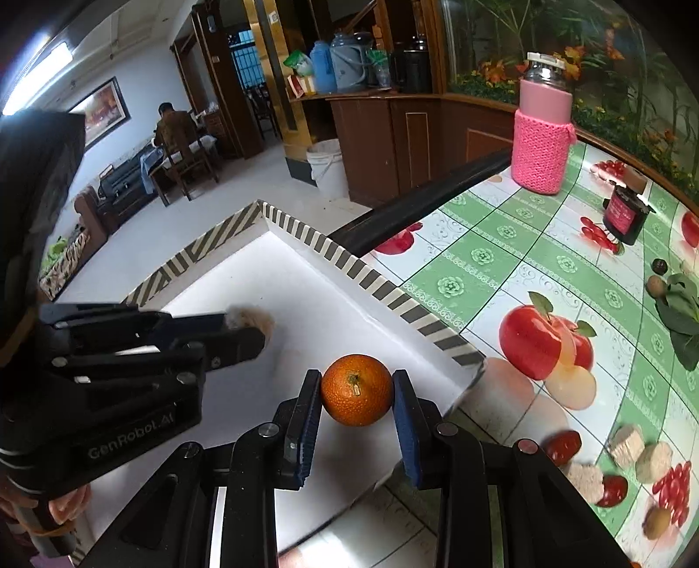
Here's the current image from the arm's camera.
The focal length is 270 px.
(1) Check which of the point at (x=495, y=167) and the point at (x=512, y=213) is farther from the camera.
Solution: The point at (x=495, y=167)
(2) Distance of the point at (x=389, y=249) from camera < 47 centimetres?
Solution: Yes
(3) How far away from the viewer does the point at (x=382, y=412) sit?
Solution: 10.5 centimetres
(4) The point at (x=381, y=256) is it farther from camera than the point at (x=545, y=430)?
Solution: Yes
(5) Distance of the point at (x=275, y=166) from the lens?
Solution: 246.2 centimetres
